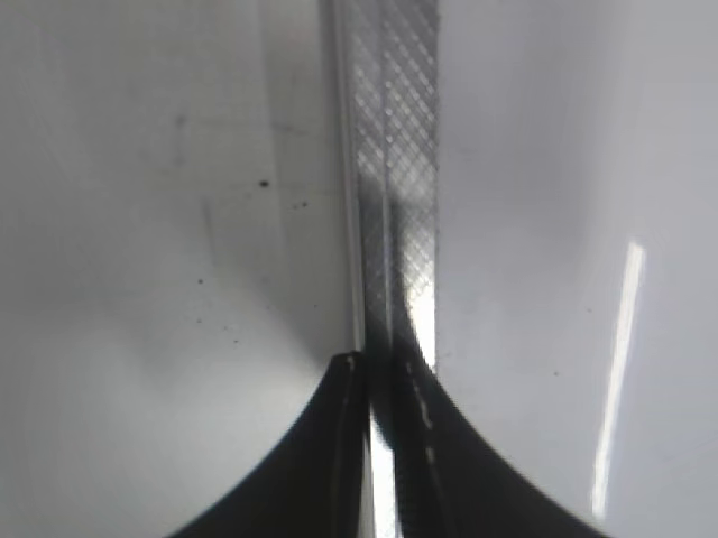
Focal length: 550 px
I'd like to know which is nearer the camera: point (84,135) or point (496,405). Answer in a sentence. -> Point (84,135) is nearer the lens.
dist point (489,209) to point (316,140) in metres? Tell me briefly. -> Approximately 0.038 m.
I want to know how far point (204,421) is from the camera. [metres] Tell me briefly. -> Somewhere near 0.119 m.
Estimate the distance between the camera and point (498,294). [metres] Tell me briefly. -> Maybe 0.120 m.
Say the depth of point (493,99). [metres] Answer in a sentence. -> I'd say 0.105 m.
